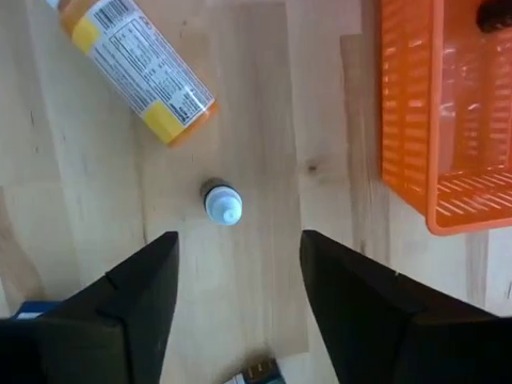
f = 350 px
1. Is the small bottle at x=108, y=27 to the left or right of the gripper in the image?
left
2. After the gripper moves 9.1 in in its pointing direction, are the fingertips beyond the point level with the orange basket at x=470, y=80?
Yes
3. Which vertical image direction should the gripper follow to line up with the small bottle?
up
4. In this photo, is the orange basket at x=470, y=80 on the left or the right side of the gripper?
right
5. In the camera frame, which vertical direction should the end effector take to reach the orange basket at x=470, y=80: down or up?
up
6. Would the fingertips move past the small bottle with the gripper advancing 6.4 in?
Yes
